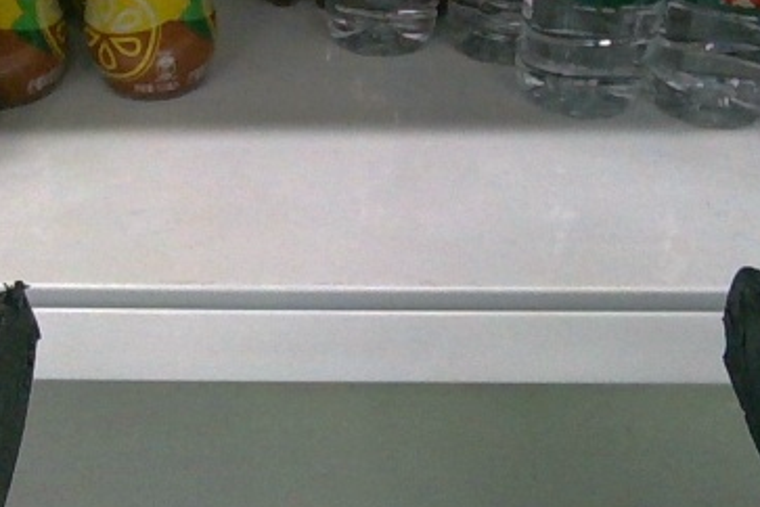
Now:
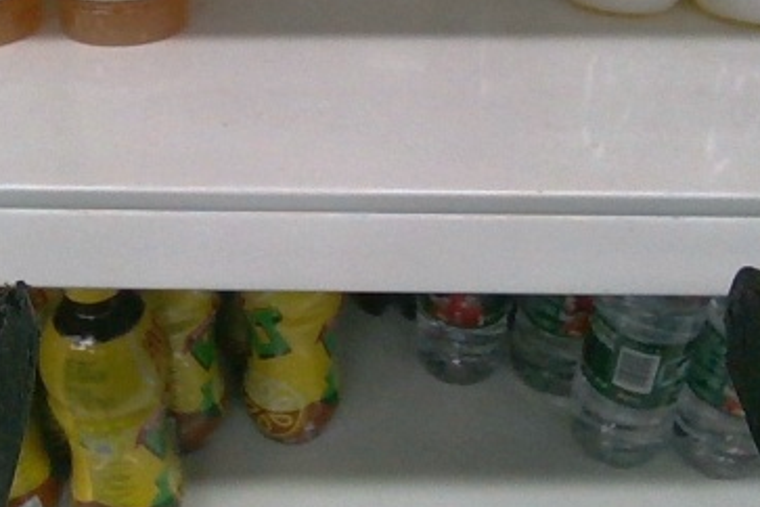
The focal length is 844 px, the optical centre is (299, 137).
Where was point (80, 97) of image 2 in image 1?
out of view
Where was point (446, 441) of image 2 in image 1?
[355, 98]
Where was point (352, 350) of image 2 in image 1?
[247, 29]
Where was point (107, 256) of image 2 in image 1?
out of view
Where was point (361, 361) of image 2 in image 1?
[256, 37]
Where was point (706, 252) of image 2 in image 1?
out of view
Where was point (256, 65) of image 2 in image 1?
out of view
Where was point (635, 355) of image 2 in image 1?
out of view
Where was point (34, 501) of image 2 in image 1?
out of view
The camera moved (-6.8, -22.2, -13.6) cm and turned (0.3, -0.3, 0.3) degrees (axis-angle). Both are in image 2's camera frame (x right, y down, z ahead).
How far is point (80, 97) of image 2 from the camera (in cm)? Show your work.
Match in image 1: out of view, so can't triangulate
Estimated depth ~ 34.9 cm
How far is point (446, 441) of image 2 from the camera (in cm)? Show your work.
Match in image 1: (355, 98)
Lens distortion: small
With the camera's turn undone = (355, 98) rotated by (-0.3, 0.3, -0.3) degrees = (359, 102)
Shift in y = 102 - 441 = -339 px
Pixels from centre = 102 - 137 = -35 px
Depth = (focal length * move down - pixels from centre * move ahead) / shift = (844 * (-22.2) - (-35) * (-13.6)) / (-339) = (-18736.8 - 476) / (-339) = -19212.8 / (-339) = 56.7 cm
